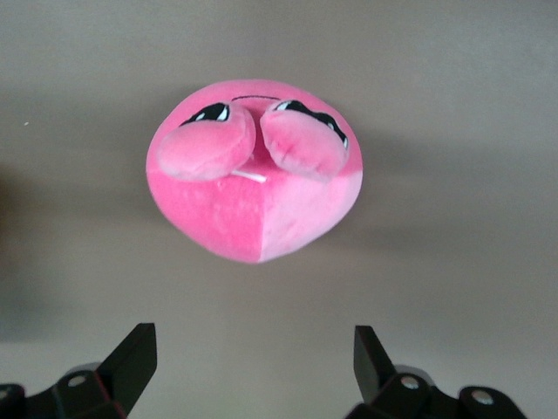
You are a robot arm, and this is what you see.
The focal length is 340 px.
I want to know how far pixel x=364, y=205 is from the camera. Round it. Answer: 0.37 m.
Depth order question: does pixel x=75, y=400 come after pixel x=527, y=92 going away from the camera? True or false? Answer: False.
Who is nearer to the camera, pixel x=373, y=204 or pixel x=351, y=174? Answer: Pixel x=351, y=174.
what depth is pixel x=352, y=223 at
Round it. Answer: 0.37 m.
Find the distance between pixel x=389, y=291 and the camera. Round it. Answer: 0.41 m.
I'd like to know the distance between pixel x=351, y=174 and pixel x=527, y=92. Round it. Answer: 0.20 m.
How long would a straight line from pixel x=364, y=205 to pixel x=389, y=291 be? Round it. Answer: 0.12 m.
